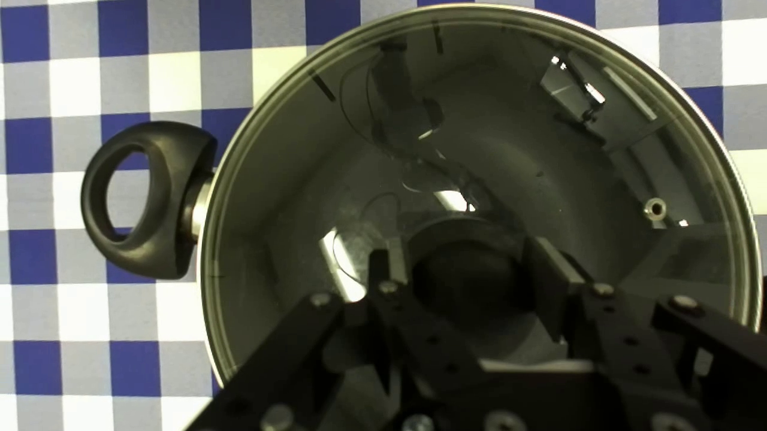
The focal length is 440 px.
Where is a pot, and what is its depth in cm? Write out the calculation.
Location: (472, 114)
Edges: (84, 220), (727, 154)
Span in pixels = sqrt((727 - 84)**2 + (220 - 154)**2) = 646 px
Actual span ~ 30.2 cm
Depth = focal length * actual span / span in pixels = 440 * 30.2 / 646 = 20.6 cm
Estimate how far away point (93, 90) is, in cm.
34.5
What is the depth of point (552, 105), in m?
0.211
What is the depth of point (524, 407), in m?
0.081
